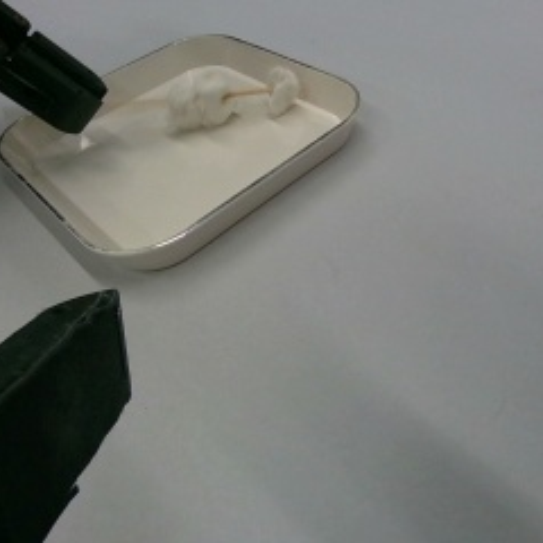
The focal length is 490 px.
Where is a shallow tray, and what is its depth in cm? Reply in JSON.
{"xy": [136, 188], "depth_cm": 23.9}
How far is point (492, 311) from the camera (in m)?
0.173
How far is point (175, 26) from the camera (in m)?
0.371
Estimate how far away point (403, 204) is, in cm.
21.4
